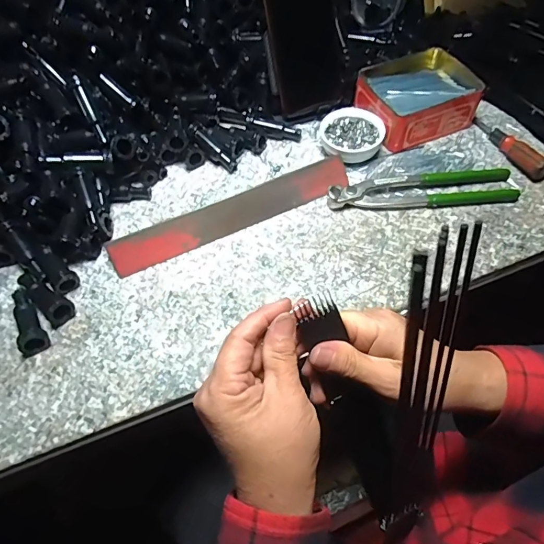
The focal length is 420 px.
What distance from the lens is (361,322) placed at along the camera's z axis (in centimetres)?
27.8

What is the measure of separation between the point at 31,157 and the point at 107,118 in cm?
8.9

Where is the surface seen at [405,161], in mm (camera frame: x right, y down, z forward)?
(155, -129, 487)

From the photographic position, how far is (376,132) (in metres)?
0.48

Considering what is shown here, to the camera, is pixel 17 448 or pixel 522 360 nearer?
pixel 522 360

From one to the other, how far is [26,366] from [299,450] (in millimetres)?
271

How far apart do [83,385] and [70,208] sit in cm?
17.1

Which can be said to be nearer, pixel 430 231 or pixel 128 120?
pixel 430 231

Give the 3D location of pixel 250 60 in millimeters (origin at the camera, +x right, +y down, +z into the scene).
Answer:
(-25, -249, 505)

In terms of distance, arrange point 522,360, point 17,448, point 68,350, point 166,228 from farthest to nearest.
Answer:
point 166,228 > point 68,350 > point 17,448 > point 522,360

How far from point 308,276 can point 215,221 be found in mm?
114

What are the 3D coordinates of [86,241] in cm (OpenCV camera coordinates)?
(-17.9, -2.9, 41.2)

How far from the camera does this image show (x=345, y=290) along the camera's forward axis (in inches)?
15.48

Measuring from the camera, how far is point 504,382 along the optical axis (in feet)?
0.92

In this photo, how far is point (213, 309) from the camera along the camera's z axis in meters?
0.39

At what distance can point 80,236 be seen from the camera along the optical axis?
1.347ft

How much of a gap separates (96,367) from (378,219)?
0.31 metres

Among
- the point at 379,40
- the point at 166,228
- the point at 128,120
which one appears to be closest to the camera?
the point at 166,228

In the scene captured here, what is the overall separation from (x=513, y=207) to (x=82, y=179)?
1.458 ft

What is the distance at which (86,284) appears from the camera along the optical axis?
413 millimetres

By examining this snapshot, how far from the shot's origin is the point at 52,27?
43.8 centimetres

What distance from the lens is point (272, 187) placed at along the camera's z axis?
1.459 ft

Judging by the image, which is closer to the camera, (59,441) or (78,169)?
(59,441)
